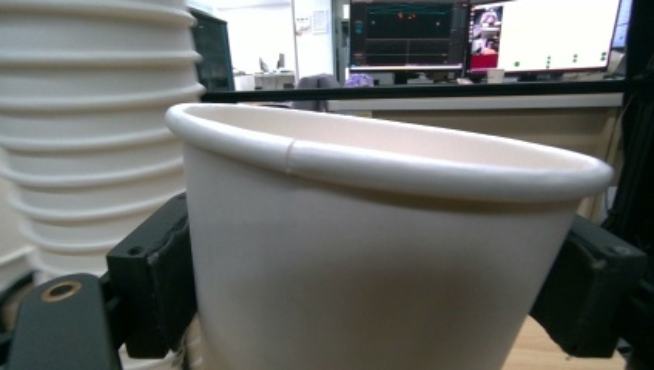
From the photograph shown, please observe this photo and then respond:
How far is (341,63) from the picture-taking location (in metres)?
4.385

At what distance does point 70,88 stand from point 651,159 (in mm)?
1430

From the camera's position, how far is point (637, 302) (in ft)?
0.200

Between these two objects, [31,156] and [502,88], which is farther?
[502,88]

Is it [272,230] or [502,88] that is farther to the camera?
[502,88]

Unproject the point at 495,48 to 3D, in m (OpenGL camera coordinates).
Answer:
(0.870, 0.698, -1.704)

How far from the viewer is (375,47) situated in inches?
66.76

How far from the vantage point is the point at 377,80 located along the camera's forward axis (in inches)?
71.20

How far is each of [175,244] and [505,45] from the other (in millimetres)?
2000

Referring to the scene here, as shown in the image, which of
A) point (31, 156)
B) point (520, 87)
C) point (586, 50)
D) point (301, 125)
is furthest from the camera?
point (586, 50)

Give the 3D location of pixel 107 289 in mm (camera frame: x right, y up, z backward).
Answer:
(-41, -19, -62)

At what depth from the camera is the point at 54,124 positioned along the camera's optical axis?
11.9cm

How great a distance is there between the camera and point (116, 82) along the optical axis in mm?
123

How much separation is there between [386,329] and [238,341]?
0.030 m

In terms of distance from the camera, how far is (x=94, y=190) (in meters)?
0.129

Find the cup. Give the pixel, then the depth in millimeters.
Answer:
[370, 255], 49 millimeters

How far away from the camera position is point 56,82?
0.376 feet
